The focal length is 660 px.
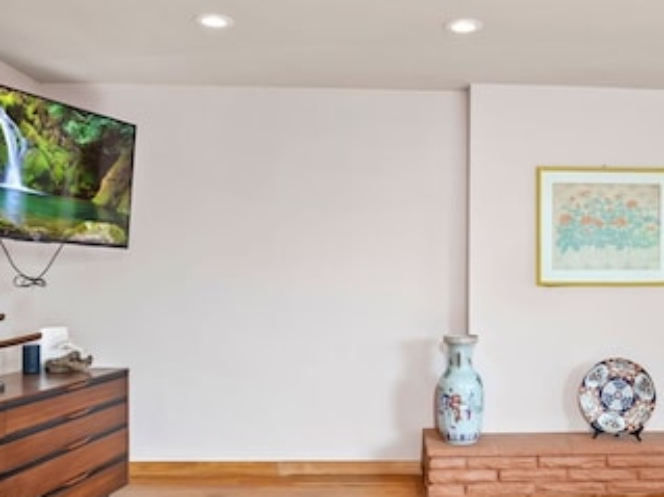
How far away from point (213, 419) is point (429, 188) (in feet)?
6.83

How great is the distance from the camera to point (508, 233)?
4.16 metres

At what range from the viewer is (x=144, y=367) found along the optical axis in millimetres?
4483

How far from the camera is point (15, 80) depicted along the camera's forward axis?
436cm

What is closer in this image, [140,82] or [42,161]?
[42,161]

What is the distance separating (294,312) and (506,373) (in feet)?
4.75

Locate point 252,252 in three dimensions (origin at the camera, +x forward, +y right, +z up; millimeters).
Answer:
(4456, -490, -38)

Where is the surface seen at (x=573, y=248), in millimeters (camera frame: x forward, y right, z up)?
(4101, 1575, 1)

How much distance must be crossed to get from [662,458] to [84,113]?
12.5ft

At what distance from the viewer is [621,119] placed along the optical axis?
413cm

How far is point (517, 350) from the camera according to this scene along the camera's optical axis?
410cm

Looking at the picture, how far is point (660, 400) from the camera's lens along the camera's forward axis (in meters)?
4.00

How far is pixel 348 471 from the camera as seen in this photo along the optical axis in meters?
4.27

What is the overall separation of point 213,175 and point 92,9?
4.57 ft

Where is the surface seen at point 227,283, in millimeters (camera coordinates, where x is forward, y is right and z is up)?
(4464, -652, -243)

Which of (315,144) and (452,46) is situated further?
(315,144)

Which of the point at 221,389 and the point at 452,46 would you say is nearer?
the point at 452,46

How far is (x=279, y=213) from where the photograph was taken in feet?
14.6

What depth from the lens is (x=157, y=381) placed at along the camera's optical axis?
14.7 ft

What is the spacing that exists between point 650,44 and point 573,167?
978 mm

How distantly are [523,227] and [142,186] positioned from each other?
2488 millimetres
